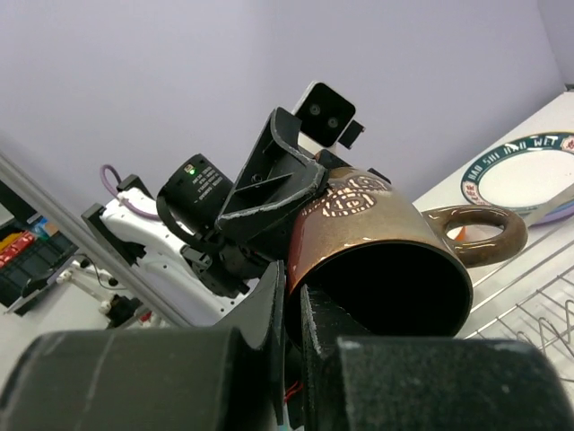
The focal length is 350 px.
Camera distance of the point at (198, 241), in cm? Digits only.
34.0

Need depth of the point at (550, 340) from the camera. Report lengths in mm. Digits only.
397

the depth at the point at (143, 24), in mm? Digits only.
626

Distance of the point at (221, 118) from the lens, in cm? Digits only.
70.6

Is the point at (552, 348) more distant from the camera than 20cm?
yes

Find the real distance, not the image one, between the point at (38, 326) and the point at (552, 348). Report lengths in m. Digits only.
3.197

